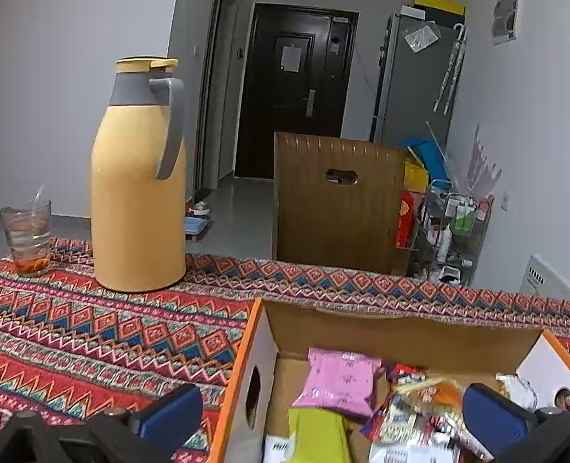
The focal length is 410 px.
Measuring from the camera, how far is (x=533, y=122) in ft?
5.09

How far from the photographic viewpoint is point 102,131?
0.49m

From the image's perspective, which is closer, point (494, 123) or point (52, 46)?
point (494, 123)

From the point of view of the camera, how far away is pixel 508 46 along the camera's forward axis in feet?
6.03

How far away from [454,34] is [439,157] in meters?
1.03

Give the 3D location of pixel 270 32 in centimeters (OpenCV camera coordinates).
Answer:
(-22.1, -235.2, 441.4)

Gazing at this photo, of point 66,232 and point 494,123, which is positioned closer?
point 494,123

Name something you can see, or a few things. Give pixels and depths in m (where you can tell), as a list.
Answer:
- glass [27,236]
- pink packet [340,375]: 0.370 m
- open cardboard box [395,329]: 0.407 m
- yellow-green packet [316,455]: 0.216 m
- yellow thermos jug [138,184]: 0.492 m

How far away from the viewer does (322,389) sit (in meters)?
0.35

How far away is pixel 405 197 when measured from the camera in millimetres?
1959

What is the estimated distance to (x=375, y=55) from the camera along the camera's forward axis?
4.35 meters

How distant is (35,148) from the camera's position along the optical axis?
2719mm

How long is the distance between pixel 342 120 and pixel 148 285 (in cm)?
445.0

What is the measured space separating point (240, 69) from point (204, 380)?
4591 millimetres

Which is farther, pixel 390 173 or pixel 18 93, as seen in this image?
pixel 18 93

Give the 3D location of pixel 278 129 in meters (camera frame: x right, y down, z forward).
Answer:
(-0.088, -1.217, 4.779)

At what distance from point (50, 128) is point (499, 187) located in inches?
118.78

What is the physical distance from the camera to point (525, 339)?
1.292 ft
